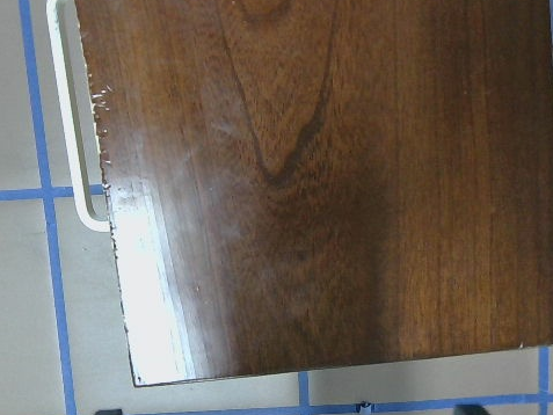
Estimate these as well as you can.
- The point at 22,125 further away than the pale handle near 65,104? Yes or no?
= Yes
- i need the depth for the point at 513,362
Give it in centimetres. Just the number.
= 54.9
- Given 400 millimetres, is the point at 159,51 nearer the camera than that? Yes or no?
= Yes
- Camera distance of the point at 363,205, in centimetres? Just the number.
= 31.0
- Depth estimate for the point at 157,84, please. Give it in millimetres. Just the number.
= 302
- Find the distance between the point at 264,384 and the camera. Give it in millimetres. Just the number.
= 544
